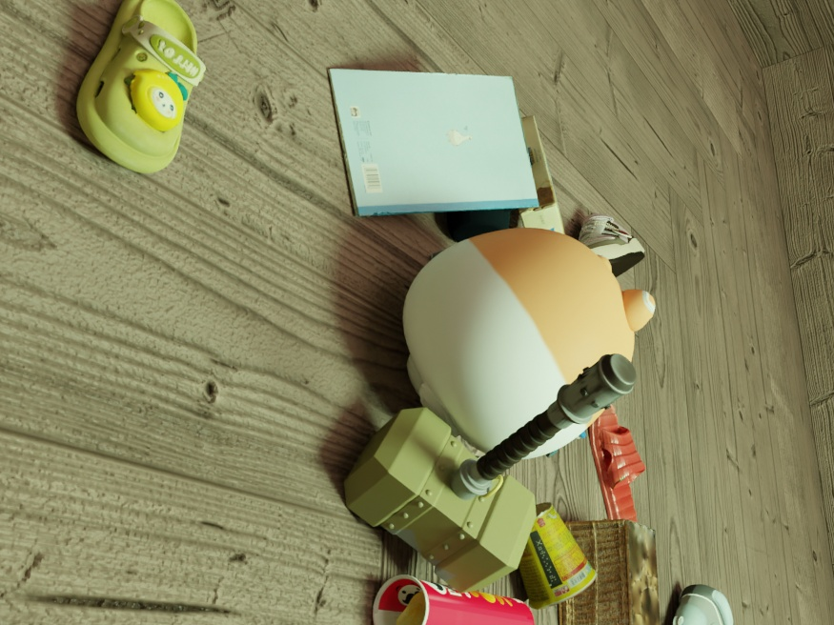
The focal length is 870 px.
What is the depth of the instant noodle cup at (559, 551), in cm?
115.2
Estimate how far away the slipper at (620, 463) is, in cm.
145.8
